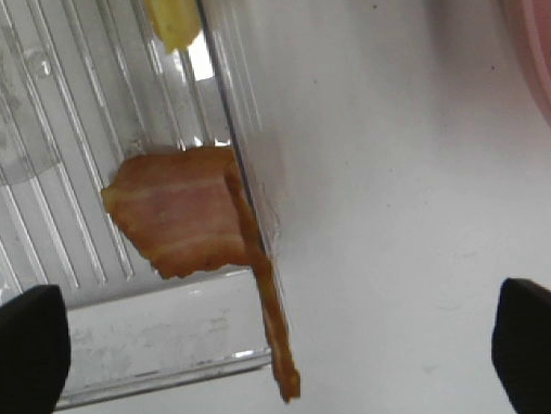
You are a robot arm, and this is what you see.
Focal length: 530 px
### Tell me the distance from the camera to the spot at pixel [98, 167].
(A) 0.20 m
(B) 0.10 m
A

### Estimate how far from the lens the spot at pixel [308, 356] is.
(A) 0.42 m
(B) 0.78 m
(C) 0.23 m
C

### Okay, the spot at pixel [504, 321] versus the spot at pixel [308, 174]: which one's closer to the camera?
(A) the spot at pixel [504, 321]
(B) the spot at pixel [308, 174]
A

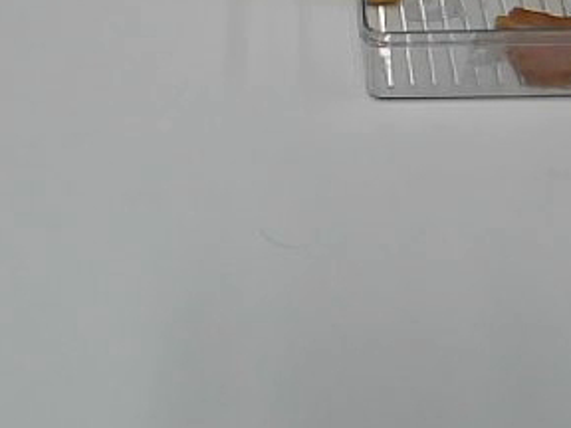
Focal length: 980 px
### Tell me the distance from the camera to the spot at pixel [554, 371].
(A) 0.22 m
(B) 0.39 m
B

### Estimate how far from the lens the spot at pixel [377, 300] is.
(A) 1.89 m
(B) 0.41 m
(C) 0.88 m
B

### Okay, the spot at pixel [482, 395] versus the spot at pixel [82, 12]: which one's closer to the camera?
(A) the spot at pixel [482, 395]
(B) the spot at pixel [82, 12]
A

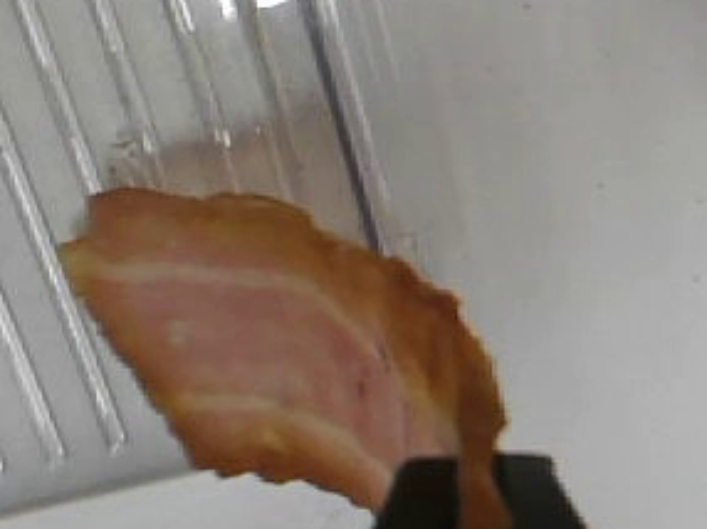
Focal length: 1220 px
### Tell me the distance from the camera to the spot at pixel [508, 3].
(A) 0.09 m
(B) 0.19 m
B

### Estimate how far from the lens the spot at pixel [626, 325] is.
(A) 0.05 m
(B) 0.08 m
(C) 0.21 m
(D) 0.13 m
C

